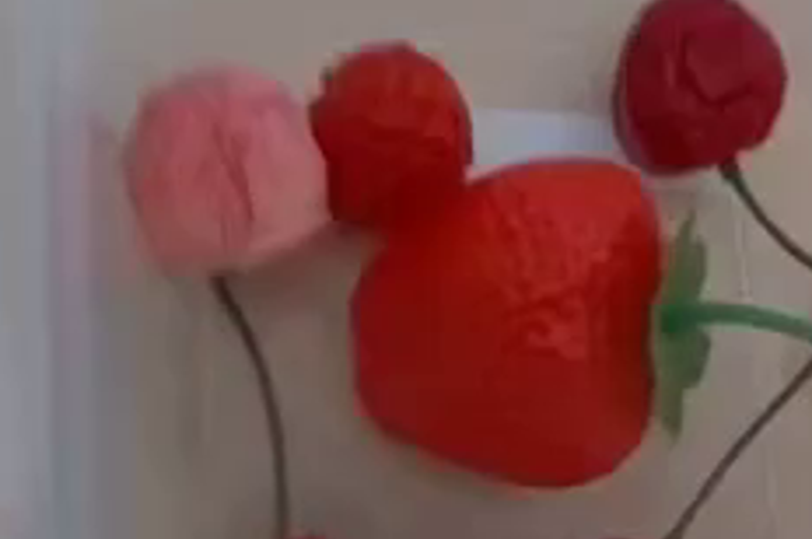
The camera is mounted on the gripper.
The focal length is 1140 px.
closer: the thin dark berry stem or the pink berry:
pink berry
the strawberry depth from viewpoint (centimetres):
13.3
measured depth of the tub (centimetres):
15.2
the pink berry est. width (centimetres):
2.4
